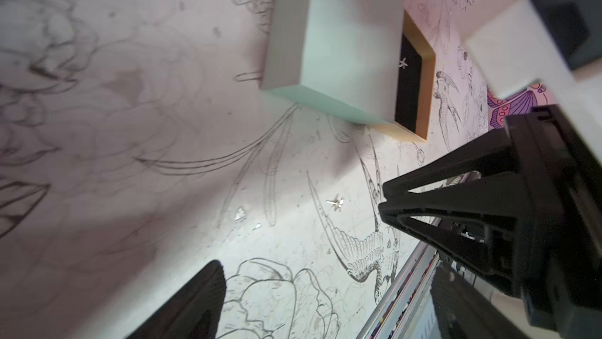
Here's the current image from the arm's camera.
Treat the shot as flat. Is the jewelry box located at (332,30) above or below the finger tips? Above.
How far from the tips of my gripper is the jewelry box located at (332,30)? 4.4 inches.
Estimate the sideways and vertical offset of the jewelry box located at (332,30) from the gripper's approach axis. Right: 0.1 inches, then up: 3.1 inches.
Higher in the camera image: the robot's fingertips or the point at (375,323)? The robot's fingertips.
